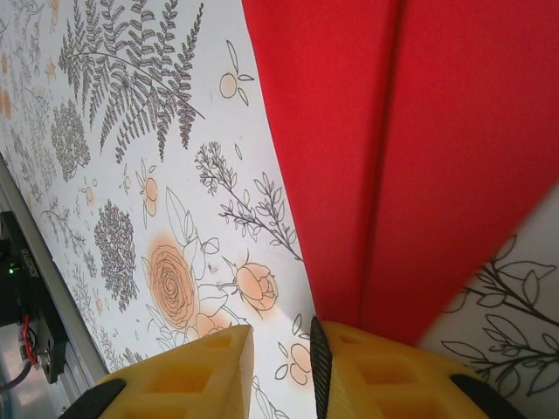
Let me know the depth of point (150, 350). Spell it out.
seven inches

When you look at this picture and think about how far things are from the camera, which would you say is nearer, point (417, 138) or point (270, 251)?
point (417, 138)

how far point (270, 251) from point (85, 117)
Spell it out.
six inches

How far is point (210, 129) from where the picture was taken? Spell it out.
five inches

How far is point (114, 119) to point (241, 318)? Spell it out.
five inches

